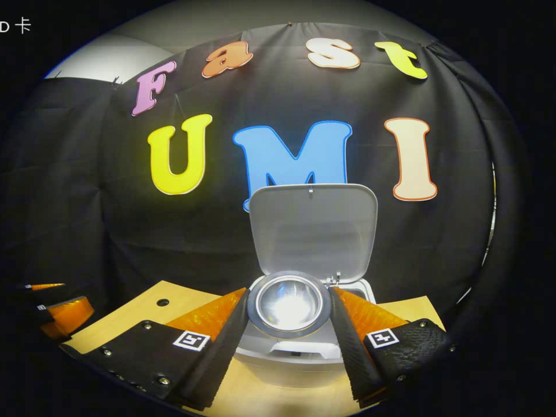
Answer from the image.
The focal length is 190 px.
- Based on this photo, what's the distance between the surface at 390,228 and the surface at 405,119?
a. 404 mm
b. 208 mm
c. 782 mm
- a.
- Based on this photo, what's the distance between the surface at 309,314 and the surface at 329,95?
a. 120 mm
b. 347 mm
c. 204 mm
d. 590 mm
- d.
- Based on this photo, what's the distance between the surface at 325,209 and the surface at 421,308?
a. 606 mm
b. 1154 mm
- a.
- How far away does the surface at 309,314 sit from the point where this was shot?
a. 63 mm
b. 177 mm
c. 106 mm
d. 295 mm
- c.
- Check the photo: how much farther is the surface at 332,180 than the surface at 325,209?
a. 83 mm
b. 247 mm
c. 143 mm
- b.
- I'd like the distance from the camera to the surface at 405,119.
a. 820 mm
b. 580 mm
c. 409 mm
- c.
